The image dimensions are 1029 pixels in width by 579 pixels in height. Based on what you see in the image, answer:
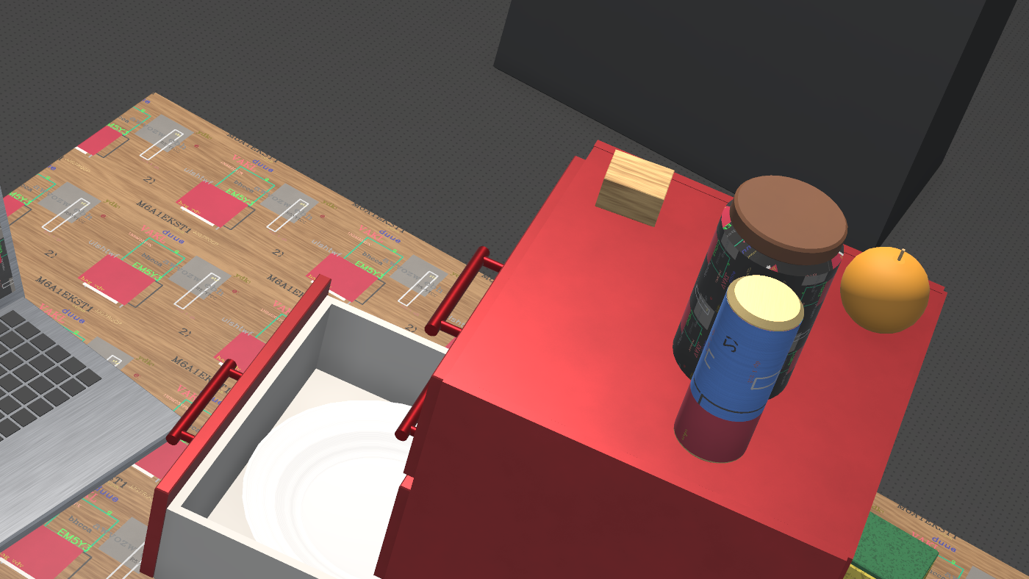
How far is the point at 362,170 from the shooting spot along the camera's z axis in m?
3.294

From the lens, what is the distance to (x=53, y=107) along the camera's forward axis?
323.3cm

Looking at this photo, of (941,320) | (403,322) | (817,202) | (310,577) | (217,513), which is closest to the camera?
(817,202)

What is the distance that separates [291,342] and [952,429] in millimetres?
1558

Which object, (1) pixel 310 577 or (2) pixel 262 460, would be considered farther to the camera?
(2) pixel 262 460

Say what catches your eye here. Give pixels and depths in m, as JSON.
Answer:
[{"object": "can", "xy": [738, 368], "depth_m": 1.424}]

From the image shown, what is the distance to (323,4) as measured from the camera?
360.3 cm

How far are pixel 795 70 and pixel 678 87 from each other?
0.208 meters

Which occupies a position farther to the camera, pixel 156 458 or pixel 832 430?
pixel 156 458

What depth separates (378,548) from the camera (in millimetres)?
1806

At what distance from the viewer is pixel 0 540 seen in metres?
1.725

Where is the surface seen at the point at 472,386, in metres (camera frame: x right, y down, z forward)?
(-0.029, 0.067, 1.486)

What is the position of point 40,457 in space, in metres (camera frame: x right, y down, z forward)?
(-0.395, 0.140, 1.800)

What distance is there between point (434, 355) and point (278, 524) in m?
0.214

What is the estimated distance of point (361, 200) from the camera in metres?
3.240

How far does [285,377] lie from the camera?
185.2 cm

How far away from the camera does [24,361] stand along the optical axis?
6.164ft

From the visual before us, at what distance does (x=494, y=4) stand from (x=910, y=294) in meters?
2.211
